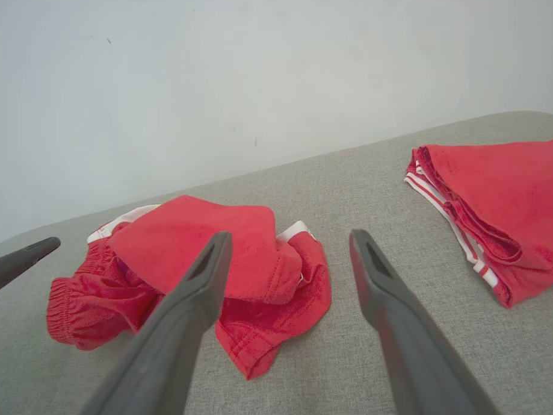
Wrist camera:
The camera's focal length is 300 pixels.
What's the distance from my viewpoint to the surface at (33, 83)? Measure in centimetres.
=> 61
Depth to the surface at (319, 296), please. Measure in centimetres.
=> 22
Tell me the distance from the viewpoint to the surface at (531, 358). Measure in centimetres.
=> 15
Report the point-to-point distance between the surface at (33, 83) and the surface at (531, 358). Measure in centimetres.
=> 83
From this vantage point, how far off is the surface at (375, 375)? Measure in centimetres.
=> 17
